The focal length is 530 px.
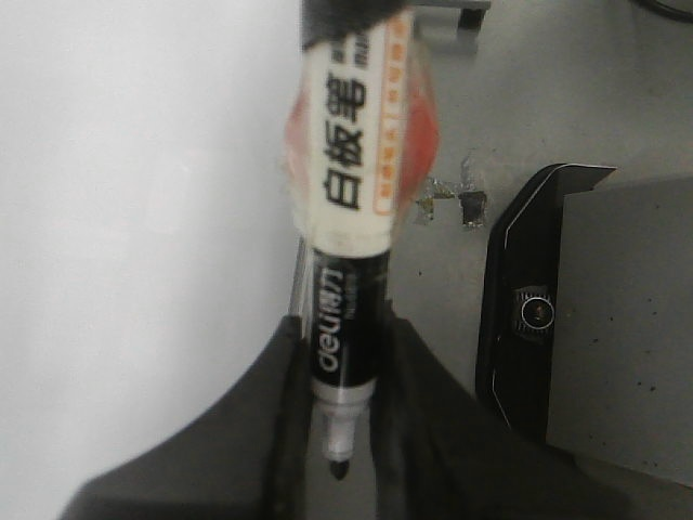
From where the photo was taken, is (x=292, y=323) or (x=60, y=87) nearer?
(x=292, y=323)

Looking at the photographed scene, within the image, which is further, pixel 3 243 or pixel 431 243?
pixel 431 243

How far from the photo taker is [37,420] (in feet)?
0.845

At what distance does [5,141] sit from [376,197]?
0.736ft

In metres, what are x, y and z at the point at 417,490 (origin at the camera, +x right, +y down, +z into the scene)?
(0.010, 0.038, 0.079)

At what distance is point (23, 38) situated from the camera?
9.71 inches

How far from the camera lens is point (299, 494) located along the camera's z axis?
0.090m

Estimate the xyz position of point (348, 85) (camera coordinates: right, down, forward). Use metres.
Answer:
(0.000, -0.024, 0.083)

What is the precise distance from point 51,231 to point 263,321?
0.501 ft

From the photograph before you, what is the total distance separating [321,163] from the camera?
3.51 inches

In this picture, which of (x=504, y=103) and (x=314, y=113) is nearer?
(x=314, y=113)

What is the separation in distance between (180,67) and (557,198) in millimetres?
742

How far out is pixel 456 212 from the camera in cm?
106.1

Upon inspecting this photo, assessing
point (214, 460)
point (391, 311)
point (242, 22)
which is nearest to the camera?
point (214, 460)

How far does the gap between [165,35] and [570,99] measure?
3.110 ft

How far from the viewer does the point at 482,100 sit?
42.62 inches

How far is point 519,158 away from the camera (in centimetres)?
106.0

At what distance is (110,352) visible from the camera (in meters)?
0.286

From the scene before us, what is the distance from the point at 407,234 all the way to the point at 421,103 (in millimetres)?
977

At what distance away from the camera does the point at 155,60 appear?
299 mm

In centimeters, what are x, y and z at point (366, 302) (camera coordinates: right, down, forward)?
(0.4, 1.3, 10.0)

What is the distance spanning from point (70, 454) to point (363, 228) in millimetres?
253

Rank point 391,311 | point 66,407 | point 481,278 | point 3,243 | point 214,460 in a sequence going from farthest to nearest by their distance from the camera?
point 481,278 > point 66,407 > point 3,243 > point 391,311 > point 214,460
